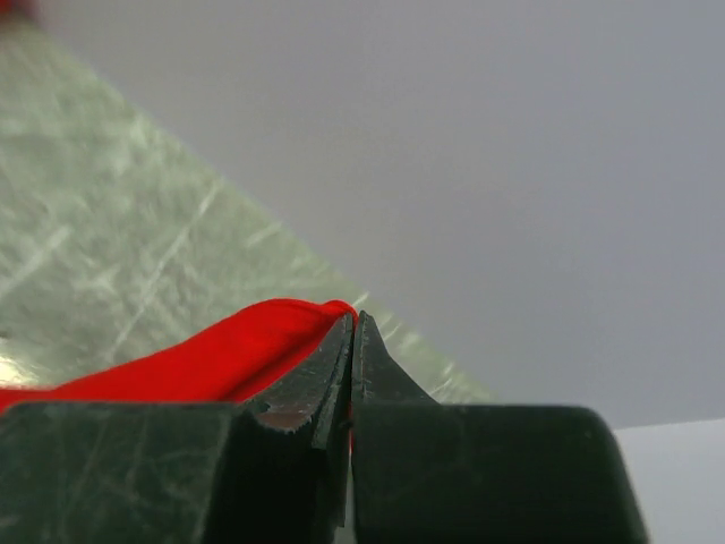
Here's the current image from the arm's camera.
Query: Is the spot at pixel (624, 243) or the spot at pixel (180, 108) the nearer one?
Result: spot at pixel (624, 243)
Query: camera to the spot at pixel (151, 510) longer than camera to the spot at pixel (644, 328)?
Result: No
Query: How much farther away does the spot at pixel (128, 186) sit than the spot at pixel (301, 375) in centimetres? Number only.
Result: 41.9
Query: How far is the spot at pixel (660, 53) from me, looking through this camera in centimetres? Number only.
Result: 29.2
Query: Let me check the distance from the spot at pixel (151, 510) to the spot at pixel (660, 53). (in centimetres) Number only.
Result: 37.0
